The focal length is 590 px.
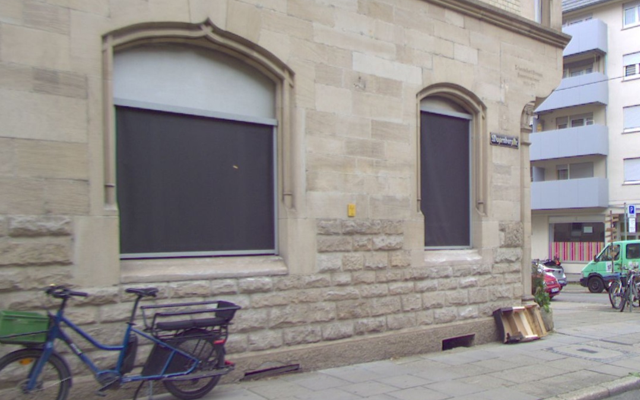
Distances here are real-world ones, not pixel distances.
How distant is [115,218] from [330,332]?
106 inches

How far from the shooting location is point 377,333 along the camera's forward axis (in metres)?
7.29

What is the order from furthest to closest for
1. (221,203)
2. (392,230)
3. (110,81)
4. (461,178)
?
(461,178)
(392,230)
(221,203)
(110,81)

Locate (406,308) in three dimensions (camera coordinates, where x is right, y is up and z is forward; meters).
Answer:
(1.15, -1.38, 7.66)

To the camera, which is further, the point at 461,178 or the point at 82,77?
the point at 461,178

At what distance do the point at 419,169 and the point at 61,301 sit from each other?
4.62m

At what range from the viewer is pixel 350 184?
23.8ft

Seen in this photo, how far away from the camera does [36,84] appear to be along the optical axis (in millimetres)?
5426

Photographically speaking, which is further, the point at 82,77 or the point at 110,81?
the point at 110,81

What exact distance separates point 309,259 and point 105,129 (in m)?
2.51

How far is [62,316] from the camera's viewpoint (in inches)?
196

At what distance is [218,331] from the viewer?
224 inches

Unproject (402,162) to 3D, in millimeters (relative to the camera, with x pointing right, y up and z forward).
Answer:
(1091, 471, 7745)

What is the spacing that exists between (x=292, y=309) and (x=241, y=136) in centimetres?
195

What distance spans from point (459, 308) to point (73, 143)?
17.3ft

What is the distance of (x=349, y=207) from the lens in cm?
722

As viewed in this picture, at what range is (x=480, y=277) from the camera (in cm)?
847

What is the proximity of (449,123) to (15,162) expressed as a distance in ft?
18.3

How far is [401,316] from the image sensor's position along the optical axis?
758 cm

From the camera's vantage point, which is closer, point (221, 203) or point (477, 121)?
point (221, 203)

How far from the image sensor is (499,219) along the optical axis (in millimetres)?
8796

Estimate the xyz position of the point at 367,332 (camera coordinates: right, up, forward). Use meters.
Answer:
(0.60, -1.59, 7.24)

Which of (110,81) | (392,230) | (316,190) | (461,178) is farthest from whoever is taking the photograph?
(461,178)
